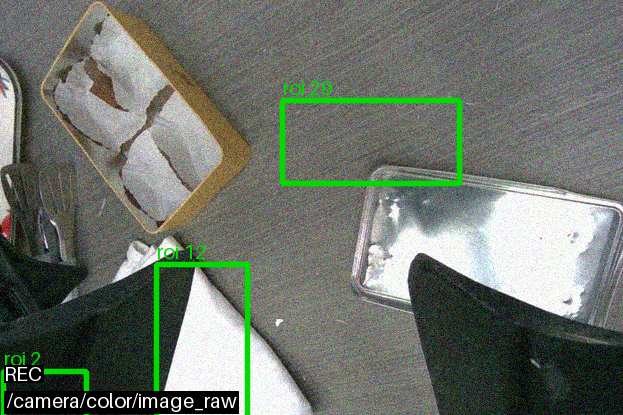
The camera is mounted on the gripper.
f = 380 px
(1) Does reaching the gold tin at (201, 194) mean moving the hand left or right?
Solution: Left
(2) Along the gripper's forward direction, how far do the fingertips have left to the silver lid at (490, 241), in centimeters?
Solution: ~9.7 centimeters
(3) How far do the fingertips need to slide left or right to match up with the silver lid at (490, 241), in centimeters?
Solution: Right: 15.4 centimeters
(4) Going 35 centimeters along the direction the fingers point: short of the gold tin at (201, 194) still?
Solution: No
